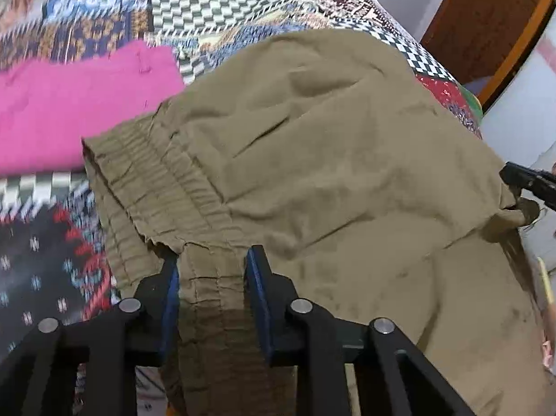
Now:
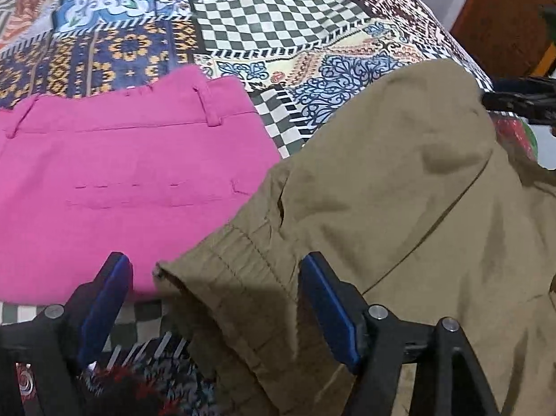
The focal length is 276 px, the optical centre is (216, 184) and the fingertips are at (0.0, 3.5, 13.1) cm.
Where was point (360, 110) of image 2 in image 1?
[247, 54]
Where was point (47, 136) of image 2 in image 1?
[33, 83]
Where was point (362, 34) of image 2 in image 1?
[279, 11]
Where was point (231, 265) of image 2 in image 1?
[121, 140]
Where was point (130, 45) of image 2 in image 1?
[98, 28]
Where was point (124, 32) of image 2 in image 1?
[95, 19]
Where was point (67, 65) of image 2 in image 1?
[52, 43]
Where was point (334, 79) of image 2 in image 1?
[241, 42]
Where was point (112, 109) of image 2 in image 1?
[78, 68]
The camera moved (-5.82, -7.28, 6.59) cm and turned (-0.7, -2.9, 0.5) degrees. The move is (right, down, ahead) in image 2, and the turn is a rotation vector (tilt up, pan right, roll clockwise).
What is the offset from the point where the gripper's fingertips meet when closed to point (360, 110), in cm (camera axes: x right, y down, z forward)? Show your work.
In image 1: (247, 54)
Lens distortion: too large to triangulate
Depth by eye ~ 14.2 cm
Right of the camera ~ 8.5 cm
Down from the camera ~ -4.4 cm
Offset = (right, down, depth) - fingertips = (8.5, -4.4, 14.2) - (0.0, 3.5, 13.1) = (8.5, -7.9, 1.1) cm
Between the fingers? no
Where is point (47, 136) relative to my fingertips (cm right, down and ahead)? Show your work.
In image 1: (33, 83)
Lens distortion: too large to triangulate
Depth by eye ~ 16.5 cm
Right of the camera ~ -11.8 cm
Down from the camera ~ -3.4 cm
Offset = (right, down, depth) - fingertips = (-11.8, -3.4, 16.5) - (0.0, 3.5, 13.1) = (-11.8, -6.9, 3.4) cm
Between the fingers? no
